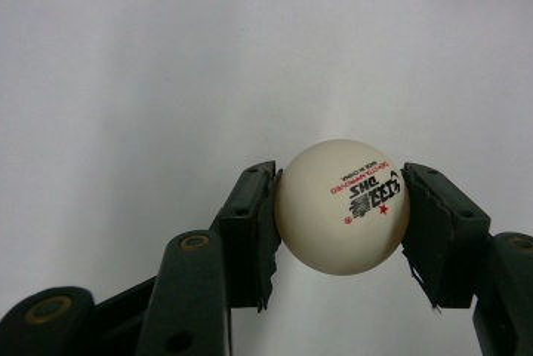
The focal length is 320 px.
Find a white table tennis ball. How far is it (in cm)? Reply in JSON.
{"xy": [341, 205], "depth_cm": 7.0}
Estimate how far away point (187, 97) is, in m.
0.18
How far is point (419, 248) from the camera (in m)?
0.08
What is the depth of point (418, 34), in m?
0.19
